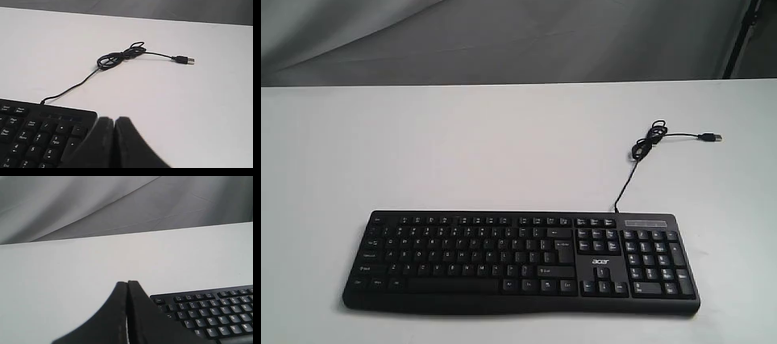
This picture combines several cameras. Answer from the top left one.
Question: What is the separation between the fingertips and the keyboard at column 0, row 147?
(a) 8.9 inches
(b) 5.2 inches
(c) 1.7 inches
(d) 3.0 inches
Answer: a

